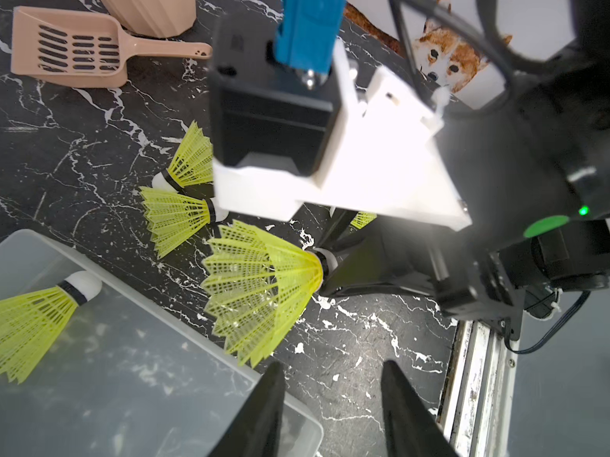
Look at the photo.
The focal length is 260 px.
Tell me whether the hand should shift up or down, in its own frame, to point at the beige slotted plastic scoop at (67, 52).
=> up
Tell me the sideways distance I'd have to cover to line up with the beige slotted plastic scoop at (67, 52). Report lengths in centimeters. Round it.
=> 31cm to the left
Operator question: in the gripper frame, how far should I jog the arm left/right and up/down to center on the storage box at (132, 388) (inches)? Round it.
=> 7in to the left / 5in down
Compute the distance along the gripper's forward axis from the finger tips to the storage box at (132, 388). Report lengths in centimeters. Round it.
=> 9cm
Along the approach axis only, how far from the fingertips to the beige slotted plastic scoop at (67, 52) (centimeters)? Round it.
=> 29cm
